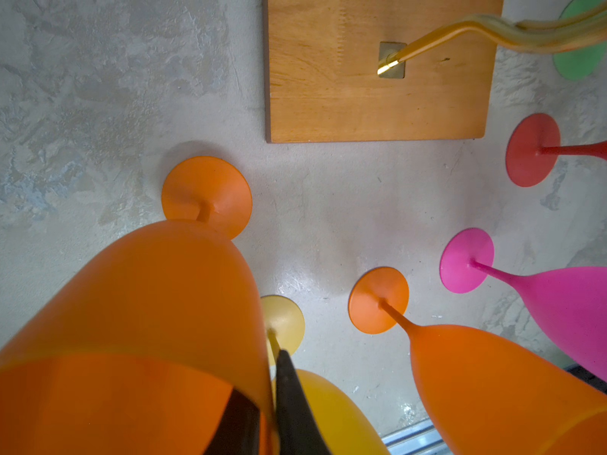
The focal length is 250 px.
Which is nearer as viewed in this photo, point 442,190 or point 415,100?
point 415,100

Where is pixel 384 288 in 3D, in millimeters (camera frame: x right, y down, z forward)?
(86, 63, 300)

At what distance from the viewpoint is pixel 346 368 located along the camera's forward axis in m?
0.311

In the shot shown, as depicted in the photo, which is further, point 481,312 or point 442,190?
point 481,312

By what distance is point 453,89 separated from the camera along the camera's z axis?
250mm

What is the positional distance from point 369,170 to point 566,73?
247 mm

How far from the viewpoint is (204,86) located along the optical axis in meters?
0.195

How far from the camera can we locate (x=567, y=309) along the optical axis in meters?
0.226

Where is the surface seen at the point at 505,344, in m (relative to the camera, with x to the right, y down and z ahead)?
(0.127, 0.070, 0.187)

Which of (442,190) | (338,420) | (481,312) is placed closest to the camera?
(338,420)

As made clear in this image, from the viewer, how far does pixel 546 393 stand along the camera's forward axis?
0.151 meters

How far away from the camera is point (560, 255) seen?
386 millimetres

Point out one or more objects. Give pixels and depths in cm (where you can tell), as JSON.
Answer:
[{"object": "orange wine glass", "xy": [137, 315]}, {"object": "counter", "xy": [35, 118], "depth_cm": 16.0}]

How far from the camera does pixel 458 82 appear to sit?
0.250 m

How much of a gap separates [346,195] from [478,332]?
14.0cm

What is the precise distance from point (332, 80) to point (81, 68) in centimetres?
19.2

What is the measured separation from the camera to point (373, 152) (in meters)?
0.260

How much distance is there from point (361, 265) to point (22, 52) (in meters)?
0.329
